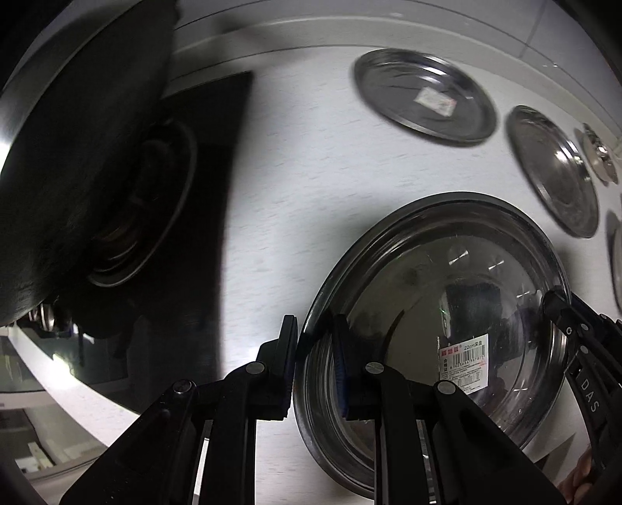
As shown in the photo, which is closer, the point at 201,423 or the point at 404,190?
the point at 201,423

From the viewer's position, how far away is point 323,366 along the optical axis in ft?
0.424

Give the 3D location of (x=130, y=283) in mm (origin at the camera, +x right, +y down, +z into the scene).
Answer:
(-183, 22, 184)

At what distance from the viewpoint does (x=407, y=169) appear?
0.195m

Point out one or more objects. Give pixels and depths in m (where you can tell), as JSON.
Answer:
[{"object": "labelled steel plate", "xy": [424, 95], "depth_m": 0.213}, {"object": "plain steel plate", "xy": [552, 171]}, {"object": "burner", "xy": [156, 218], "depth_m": 0.190}, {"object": "barcode label", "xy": [464, 366], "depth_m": 0.134}, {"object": "dark pan", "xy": [78, 136]}]

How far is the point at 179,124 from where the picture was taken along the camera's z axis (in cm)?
22.2

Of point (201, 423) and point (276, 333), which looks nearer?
point (201, 423)

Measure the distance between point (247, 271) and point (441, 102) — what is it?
29.9cm

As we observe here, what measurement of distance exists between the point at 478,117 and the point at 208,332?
37.9 cm

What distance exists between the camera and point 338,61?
0.236 meters

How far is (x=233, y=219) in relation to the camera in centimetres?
19.5

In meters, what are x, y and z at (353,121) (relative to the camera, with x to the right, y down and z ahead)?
(0.042, -0.145, 0.209)

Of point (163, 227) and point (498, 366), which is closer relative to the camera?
point (498, 366)

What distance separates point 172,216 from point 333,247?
0.155 m

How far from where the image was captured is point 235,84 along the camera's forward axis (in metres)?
0.235

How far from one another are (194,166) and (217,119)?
6.8cm

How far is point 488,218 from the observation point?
13.0 cm

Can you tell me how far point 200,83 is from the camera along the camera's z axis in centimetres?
24.5
